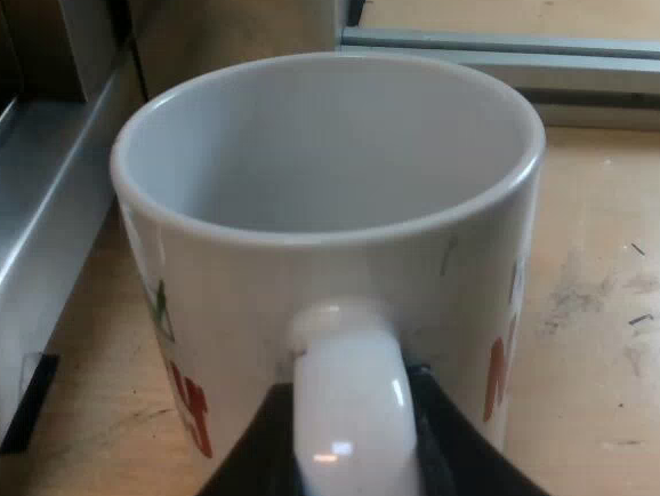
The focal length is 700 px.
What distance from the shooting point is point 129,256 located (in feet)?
0.858

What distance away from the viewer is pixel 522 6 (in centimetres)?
42.9

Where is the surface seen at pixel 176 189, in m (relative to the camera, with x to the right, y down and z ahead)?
(-0.033, -0.013, 0.151)

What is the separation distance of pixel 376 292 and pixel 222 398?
0.038 metres

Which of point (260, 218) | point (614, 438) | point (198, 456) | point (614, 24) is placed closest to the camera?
point (198, 456)

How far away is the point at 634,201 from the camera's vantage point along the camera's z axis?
28.9cm

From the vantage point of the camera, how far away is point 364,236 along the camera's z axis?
10.6cm

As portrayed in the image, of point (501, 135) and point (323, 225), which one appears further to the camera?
point (323, 225)

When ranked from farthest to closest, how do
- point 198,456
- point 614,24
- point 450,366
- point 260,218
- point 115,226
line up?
1. point 614,24
2. point 115,226
3. point 260,218
4. point 198,456
5. point 450,366

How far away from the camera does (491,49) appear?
12.66 inches

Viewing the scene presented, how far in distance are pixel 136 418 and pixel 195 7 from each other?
0.150m

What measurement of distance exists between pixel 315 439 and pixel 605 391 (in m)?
0.160

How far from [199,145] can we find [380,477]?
0.313ft

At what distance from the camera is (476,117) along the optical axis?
0.151 m

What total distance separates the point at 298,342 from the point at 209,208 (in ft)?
0.210

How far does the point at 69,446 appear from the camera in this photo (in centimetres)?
20.2

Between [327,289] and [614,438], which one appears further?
[614,438]

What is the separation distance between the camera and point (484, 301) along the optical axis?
4.90 inches

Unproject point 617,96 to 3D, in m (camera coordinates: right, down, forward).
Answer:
(0.128, -0.068, 0.315)

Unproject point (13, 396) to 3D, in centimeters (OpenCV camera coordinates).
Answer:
(-8.4, 3.9, 18.7)

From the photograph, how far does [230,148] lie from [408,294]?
6.9cm

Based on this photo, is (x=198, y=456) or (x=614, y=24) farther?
(x=614, y=24)

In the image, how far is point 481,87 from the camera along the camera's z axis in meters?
0.151
